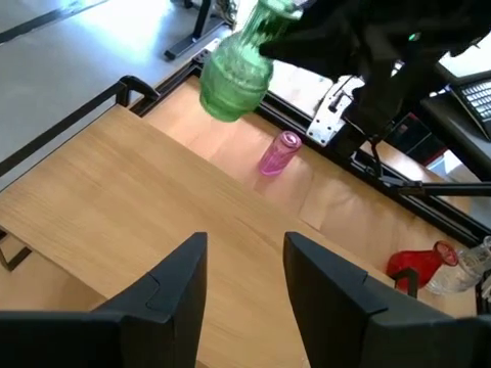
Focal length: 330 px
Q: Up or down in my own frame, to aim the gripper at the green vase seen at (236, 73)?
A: up
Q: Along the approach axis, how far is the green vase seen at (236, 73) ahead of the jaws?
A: ~250 millimetres
